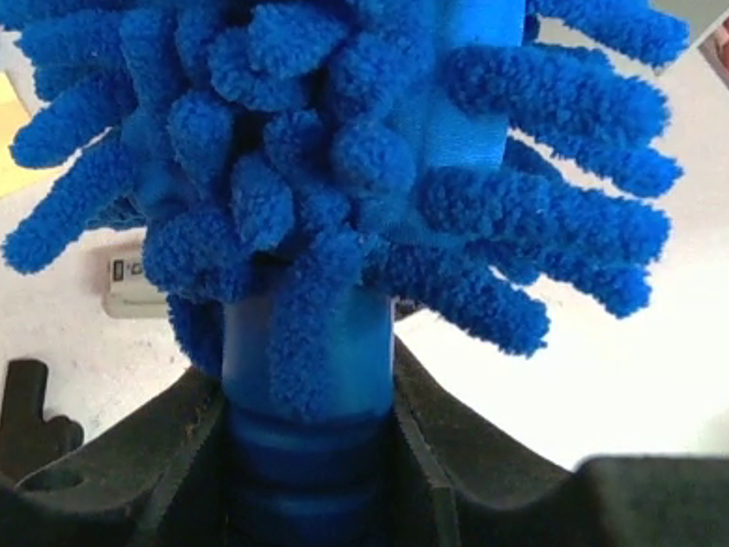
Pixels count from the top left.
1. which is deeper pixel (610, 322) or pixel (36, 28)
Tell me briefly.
Probably pixel (610, 322).
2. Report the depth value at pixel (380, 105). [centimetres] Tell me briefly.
7.9 centimeters from the camera.
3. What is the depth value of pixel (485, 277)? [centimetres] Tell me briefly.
It's about 8.8 centimeters away.
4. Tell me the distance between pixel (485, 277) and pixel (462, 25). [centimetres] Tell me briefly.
approx 2.9 centimeters
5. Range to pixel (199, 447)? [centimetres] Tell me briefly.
Close to 8.6 centimeters.
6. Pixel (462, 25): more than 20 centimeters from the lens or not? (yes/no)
No
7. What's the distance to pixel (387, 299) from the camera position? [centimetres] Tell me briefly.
Somewhere near 9.8 centimeters.
